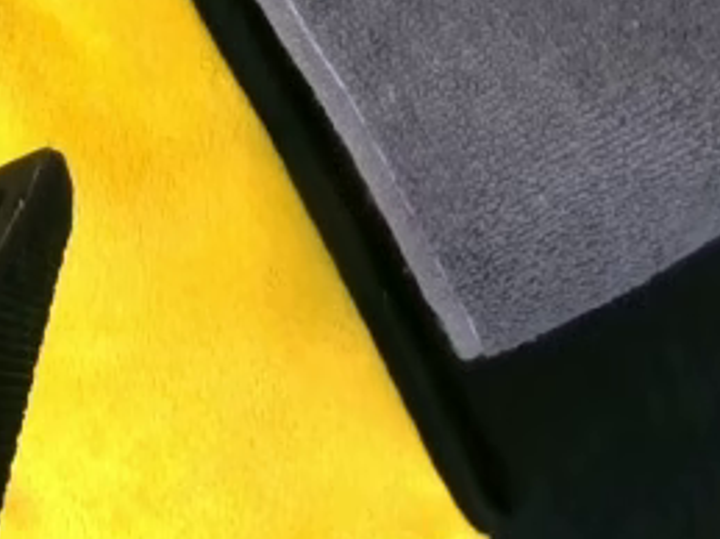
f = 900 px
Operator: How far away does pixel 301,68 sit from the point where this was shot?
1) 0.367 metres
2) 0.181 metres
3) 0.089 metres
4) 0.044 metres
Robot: 2
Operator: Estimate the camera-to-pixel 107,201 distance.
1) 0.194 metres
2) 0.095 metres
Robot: 1
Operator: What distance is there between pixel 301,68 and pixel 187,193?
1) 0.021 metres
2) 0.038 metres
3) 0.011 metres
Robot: 2
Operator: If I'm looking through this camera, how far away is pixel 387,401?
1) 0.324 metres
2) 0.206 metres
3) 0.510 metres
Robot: 2
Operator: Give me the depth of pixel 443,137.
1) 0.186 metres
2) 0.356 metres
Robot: 1
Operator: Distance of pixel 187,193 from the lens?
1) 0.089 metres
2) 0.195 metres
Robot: 2
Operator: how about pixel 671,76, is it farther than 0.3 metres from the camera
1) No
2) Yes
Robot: 1
